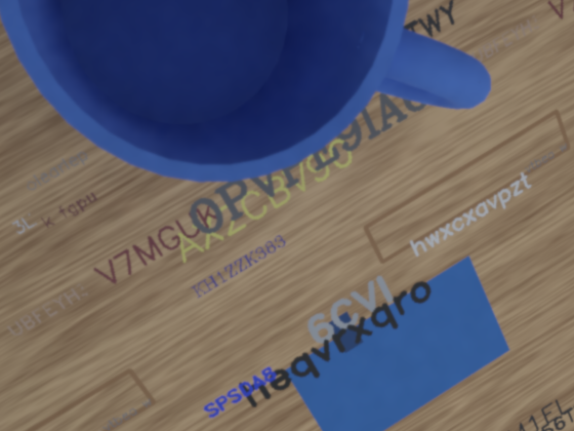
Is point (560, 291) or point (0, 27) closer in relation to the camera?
point (0, 27)

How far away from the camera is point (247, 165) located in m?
0.103

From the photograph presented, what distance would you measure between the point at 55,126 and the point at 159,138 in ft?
0.172

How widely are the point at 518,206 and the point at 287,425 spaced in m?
0.111

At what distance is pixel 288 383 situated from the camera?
0.202 meters

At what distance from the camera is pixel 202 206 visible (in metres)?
0.180

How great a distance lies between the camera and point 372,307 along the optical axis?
0.667 ft

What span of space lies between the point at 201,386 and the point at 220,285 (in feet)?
0.116

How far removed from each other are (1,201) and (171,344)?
6.6cm

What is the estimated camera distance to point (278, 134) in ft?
0.385

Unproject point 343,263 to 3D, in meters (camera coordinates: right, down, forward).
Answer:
(0.019, 0.016, 0.196)

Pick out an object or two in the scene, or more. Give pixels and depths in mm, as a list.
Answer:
- mug (226, 66): 168 mm

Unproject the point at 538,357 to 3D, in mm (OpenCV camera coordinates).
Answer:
(96, 54, 227)

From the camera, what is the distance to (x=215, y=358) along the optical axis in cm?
19.3

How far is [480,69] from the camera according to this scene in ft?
0.403

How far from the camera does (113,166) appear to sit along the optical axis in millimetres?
170
